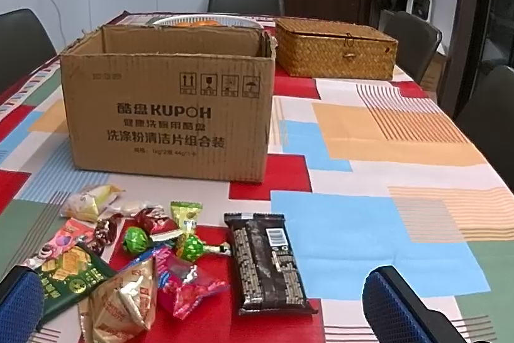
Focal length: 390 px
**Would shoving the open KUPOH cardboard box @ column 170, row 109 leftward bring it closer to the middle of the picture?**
No

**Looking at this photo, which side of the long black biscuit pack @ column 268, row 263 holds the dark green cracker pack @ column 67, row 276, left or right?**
Left

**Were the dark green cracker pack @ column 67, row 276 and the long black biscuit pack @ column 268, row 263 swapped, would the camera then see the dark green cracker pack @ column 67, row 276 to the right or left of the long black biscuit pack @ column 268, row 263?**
Right

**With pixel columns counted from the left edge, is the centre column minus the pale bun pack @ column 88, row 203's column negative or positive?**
Positive

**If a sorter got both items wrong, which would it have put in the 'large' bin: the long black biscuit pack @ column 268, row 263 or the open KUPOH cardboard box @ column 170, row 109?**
The long black biscuit pack

